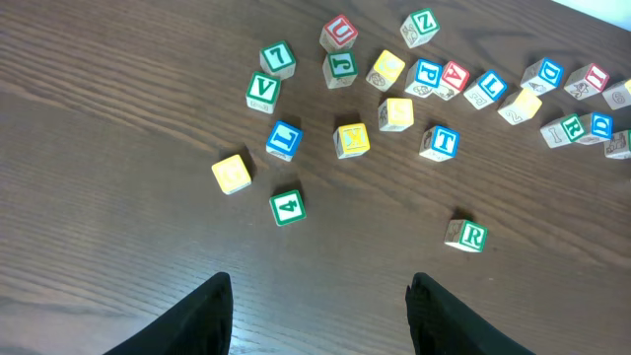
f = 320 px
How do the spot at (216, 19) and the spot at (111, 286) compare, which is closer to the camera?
the spot at (111, 286)
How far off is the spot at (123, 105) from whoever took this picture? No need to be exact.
0.34 m
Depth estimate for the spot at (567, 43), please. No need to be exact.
0.45 m
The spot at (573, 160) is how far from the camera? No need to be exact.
0.42 m
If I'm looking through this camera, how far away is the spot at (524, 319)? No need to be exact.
0.38 m
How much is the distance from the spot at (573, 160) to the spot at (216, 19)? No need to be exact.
0.49 m
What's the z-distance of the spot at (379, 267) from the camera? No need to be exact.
0.36 m
